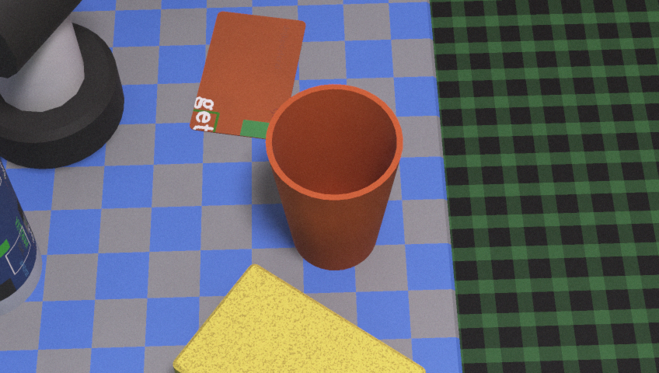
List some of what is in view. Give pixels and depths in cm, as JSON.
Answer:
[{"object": "cup", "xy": [334, 160], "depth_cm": 66.9}]

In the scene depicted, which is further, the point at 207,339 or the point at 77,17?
the point at 77,17

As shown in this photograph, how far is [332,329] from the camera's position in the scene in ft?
2.031

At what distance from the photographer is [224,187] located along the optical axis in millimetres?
703

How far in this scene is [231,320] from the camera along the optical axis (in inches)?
24.48

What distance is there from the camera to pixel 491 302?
1.372 meters

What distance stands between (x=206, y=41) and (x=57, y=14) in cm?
14.4

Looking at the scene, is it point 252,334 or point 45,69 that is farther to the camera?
point 45,69

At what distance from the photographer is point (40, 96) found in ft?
2.218

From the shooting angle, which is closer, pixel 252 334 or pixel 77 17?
pixel 252 334

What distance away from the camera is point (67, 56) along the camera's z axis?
668 mm

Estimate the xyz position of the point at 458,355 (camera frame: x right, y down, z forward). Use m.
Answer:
(0.066, 0.087, 0.652)

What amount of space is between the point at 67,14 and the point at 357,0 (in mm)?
201

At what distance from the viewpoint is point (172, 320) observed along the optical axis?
66.2 cm

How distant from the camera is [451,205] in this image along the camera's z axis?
143.4cm

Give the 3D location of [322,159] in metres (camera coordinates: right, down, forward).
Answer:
(-0.003, -0.014, 0.667)

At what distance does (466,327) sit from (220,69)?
27.02 inches
